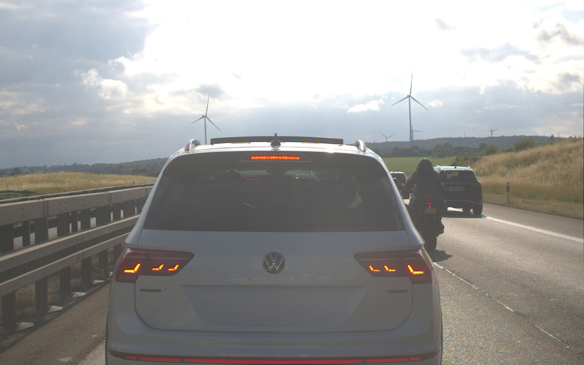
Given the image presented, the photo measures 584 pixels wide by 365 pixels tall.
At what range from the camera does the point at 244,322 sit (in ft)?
17.2

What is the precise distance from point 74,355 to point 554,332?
440 centimetres

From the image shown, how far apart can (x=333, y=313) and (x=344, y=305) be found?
30 cm

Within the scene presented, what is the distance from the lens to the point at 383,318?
5.04m

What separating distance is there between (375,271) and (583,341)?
4611 mm

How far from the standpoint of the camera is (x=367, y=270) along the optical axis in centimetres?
501

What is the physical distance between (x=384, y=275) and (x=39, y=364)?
401 centimetres

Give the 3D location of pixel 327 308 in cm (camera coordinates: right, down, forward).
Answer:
(18, 63, 509)

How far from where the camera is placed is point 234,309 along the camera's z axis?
5.01 m

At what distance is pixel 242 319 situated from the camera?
5077 mm

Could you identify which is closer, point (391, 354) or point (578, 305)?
point (391, 354)

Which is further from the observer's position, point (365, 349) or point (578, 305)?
point (578, 305)

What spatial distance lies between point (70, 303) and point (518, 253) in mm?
9249

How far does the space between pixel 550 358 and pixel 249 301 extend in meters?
4.05

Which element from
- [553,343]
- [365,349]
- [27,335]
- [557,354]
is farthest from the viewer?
[27,335]

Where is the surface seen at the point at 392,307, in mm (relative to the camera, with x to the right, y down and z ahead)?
(494, 617, 5047)

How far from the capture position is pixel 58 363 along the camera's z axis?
7825mm

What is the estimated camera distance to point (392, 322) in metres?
5.04

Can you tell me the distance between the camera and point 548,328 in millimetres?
9874

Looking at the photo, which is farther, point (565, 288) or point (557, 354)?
point (565, 288)

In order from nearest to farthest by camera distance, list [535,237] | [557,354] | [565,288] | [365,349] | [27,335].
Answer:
[365,349]
[557,354]
[27,335]
[565,288]
[535,237]

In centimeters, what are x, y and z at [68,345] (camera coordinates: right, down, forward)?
(-188, 141, 886)

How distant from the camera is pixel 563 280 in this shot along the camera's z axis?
14037mm
